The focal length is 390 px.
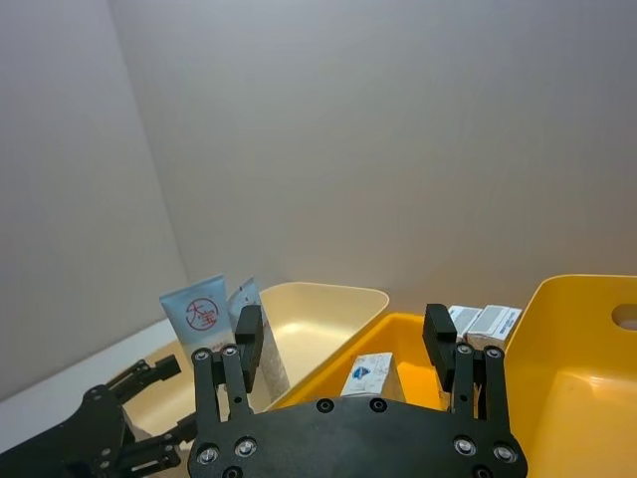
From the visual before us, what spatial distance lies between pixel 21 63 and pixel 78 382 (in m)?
0.575

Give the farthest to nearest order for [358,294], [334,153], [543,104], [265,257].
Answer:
[265,257], [358,294], [334,153], [543,104]

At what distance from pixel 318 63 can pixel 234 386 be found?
0.496 metres

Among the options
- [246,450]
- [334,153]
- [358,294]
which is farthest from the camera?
[358,294]

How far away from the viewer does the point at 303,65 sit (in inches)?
21.64

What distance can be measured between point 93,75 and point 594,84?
83.5cm

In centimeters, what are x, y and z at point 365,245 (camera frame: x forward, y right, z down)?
(57.9, 6.7, 1.0)

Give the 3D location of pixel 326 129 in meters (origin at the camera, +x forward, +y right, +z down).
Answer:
(0.560, 0.010, -0.156)

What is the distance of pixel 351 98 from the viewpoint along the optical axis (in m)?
0.519

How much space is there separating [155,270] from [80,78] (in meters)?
0.414

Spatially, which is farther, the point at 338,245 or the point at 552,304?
the point at 338,245

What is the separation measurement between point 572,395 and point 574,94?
0.305 meters

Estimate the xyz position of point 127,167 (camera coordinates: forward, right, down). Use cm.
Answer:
(82.3, -40.7, -15.1)

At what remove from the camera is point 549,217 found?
0.416 meters

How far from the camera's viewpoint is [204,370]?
0.458 ft

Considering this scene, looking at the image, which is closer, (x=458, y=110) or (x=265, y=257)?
(x=458, y=110)

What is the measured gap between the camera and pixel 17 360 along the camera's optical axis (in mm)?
694

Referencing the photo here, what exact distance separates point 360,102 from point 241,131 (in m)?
0.246

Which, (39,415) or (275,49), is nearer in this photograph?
(275,49)

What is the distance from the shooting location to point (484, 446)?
0.109 meters

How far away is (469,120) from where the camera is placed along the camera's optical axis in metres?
0.437

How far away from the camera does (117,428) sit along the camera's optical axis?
290mm

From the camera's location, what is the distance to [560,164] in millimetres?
395
